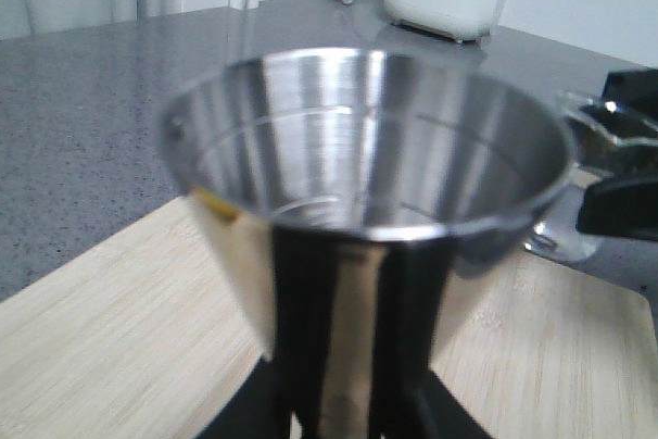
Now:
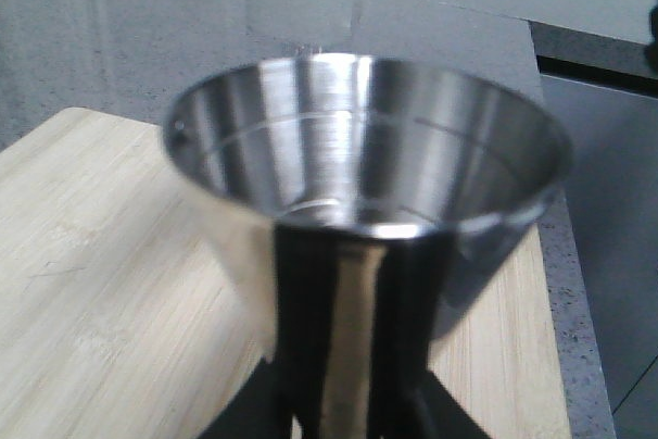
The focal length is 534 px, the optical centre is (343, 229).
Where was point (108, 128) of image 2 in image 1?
hidden
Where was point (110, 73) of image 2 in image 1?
hidden
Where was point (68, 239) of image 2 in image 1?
hidden
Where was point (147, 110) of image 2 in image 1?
hidden
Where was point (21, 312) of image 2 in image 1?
[228, 300]
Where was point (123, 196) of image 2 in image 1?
hidden
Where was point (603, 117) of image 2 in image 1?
out of view
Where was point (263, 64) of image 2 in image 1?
moved
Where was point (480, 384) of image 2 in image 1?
[600, 428]
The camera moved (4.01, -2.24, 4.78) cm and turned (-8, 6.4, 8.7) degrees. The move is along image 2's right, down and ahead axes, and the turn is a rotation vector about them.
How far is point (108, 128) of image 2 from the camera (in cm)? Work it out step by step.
Match in image 1: hidden, so can't triangulate
Depth by eye ~ 30.6 cm
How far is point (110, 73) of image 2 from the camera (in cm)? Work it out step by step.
Match in image 1: hidden, so can't triangulate
Depth by eye ~ 40.2 cm
